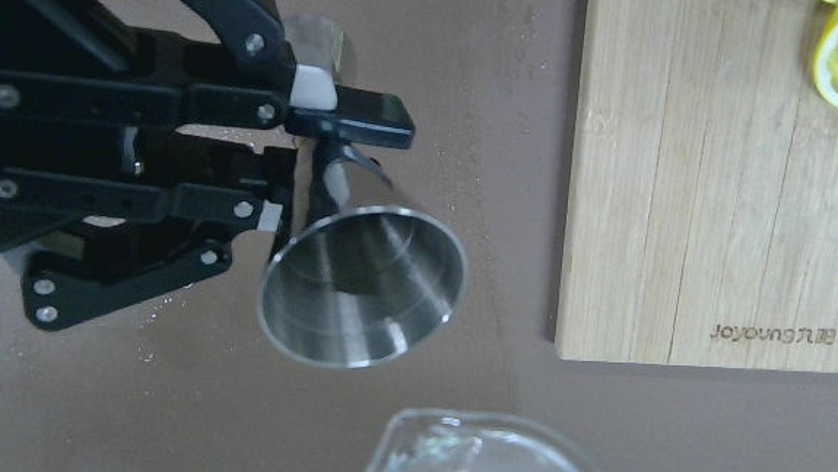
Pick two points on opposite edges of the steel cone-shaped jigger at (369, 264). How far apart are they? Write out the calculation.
Physical span ≈ 4.9 cm
Opposite edges: (341, 367), (392, 181)
Span in the image = √((392 - 341)² + (367 - 181)²) = 193 px
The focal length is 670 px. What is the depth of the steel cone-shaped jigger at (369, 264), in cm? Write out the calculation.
Depth = focal length · physical span / span in the image = 670 · 4.9 / 193 = 17.0 cm
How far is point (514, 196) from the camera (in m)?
0.385
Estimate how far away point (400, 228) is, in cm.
18.2
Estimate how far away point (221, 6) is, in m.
0.166
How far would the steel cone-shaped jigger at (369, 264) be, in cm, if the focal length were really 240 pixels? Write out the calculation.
Depth = focal length · physical span / span in the image = 240 · 4.9 / 193 = 6.1 cm
